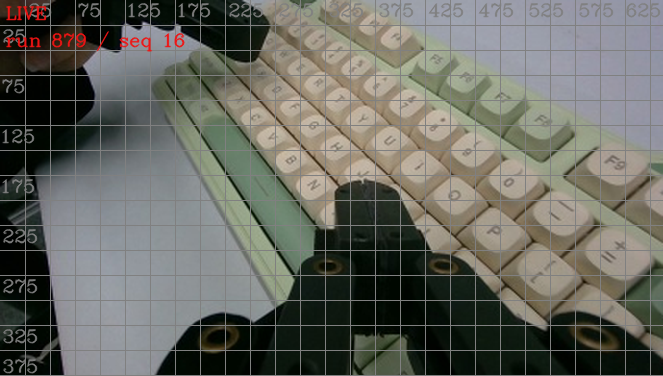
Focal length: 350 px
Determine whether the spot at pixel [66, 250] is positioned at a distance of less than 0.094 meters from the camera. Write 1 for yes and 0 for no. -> 0
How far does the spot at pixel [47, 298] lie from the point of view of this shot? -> 0.41 meters
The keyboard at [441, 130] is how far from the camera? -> 0.15 meters
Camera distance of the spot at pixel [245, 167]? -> 0.16 meters
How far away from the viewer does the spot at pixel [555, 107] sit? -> 0.14 meters
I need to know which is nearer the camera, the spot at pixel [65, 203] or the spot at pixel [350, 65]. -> The spot at pixel [350, 65]
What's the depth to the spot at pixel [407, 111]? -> 0.16 meters
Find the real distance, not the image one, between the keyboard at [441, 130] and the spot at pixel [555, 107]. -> 0.05 meters
